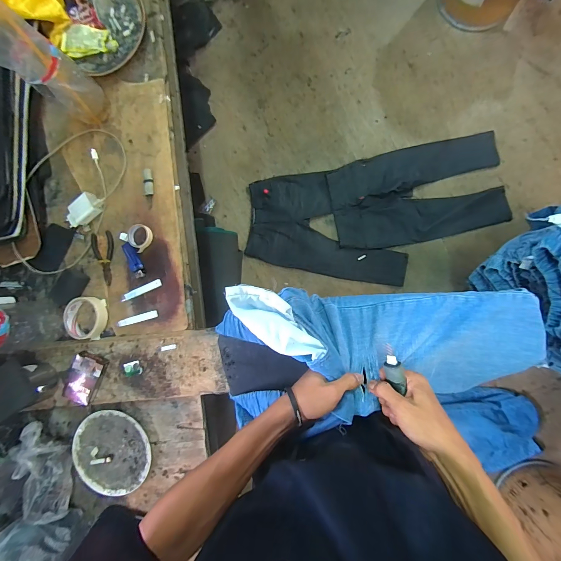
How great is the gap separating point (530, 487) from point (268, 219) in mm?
1516

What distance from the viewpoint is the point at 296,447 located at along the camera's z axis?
1.355ft

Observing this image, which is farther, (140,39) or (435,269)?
(435,269)

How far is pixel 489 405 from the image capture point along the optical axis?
46.31 inches

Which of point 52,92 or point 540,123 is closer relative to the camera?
point 52,92

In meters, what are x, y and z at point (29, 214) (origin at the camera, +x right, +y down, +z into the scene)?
(-0.518, -0.135, 0.591)

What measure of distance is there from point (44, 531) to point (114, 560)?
0.444m

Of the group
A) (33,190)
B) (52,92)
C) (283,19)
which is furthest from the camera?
(283,19)

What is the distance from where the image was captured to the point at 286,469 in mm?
349

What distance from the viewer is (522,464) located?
1163mm

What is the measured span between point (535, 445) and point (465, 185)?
3.661 ft

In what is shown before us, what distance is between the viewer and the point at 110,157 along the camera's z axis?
2.045 ft

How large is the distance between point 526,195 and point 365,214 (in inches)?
26.91

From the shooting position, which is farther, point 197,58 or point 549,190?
point 197,58

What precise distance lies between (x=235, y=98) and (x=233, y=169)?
13.73 inches

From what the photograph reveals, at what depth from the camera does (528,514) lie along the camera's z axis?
1.027 meters

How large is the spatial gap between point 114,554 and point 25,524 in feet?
1.461

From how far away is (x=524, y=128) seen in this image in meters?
1.212

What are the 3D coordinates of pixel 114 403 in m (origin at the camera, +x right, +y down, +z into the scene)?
(-0.350, 0.261, 0.603)

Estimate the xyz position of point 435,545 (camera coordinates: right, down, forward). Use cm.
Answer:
(14.1, 24.1, 25.9)

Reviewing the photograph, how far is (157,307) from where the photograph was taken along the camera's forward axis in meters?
0.597

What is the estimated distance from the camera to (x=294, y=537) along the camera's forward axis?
0.267 metres

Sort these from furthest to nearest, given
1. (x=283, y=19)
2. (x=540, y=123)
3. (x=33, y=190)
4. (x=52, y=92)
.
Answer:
(x=283, y=19)
(x=540, y=123)
(x=33, y=190)
(x=52, y=92)
